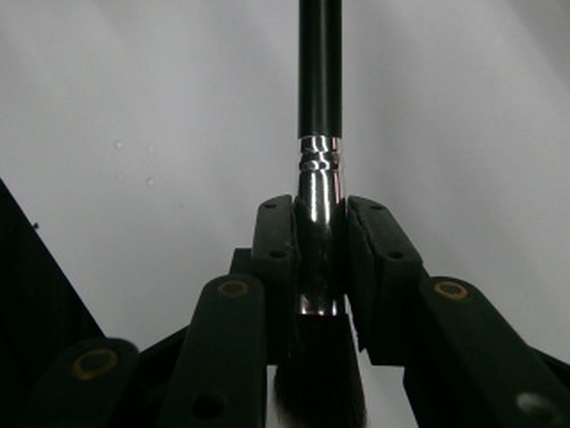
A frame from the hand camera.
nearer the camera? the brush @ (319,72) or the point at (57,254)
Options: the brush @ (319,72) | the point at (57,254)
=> the brush @ (319,72)
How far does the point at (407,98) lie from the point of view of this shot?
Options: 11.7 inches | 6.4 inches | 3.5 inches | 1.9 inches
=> 6.4 inches
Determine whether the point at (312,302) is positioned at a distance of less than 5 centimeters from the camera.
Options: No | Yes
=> No
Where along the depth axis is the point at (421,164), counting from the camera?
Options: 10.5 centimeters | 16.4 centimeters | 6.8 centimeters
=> 16.4 centimeters
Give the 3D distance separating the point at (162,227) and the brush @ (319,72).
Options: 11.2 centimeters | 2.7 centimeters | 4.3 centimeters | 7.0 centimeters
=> 11.2 centimeters
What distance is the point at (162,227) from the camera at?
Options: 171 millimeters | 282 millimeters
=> 171 millimeters
